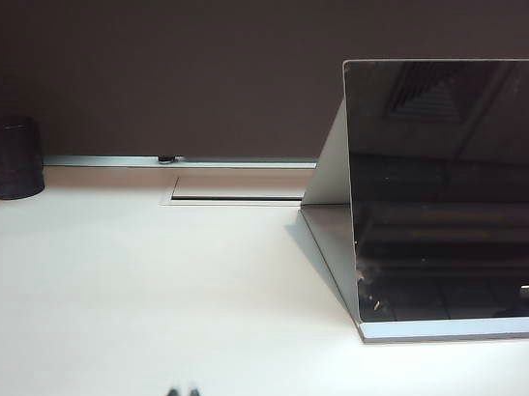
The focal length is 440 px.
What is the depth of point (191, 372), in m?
0.32
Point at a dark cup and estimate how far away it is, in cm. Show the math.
Pixel: (9, 156)
Edge pixels: (4, 116), (15, 199)
Span in the image = sqrt((15 - 4)**2 + (199 - 116)**2) = 84 px
True span ~ 11.0 cm
Depth = focal length * true span / span in the image = 440 * 11.0 / 84 = 57.6 cm
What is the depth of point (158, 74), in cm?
63.9
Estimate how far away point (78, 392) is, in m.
0.30
